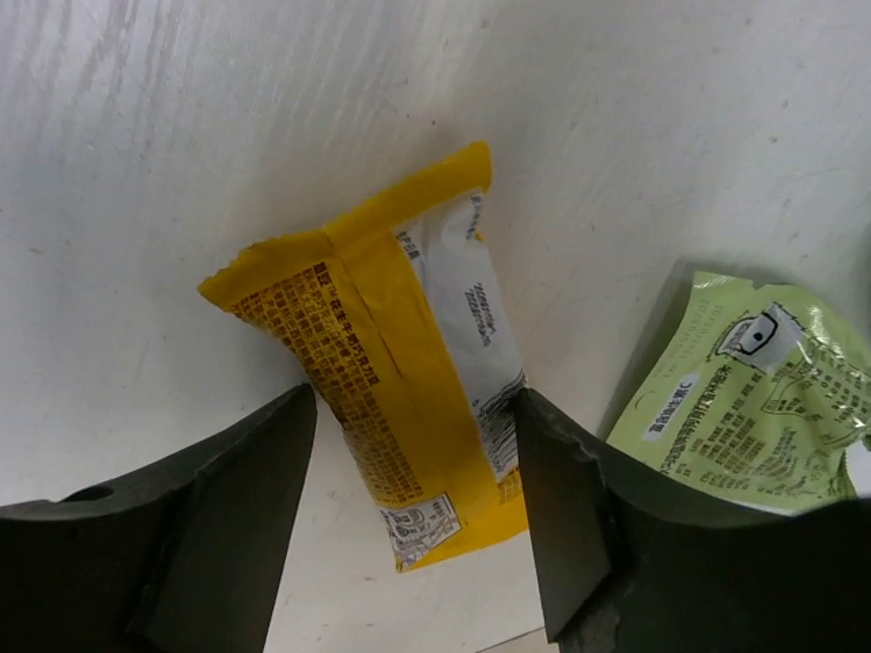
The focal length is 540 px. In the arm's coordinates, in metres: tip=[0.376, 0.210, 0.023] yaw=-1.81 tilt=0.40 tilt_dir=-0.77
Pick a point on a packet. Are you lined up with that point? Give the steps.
Packet: pixel (383, 298)
Going straight down, the gripper lands at: (413, 393)
Gap right in the image ≈ -0.009 m
Gap up in the image ≈ 0.041 m
Image right, in the arm's axes = (cos(yaw), sin(yaw)) = (cos(-1.81), sin(-1.81)) = (-0.237, -0.972)
Image up, in the arm's axes = (-sin(yaw), cos(yaw)) = (0.972, -0.237)
Move = gap right · image right + gap up · image up = -0.009 · (-0.237, -0.972) + 0.041 · (0.972, -0.237) = (0.042, -0.001) m
Target = tip + move = (0.376, 0.210) + (0.042, -0.001) = (0.418, 0.209) m
Length of the move = √(0.042² + (-0.001)²) = 0.042 m
Lined up (within 0.02 m)? 0.042 ≥ 0.02, so no
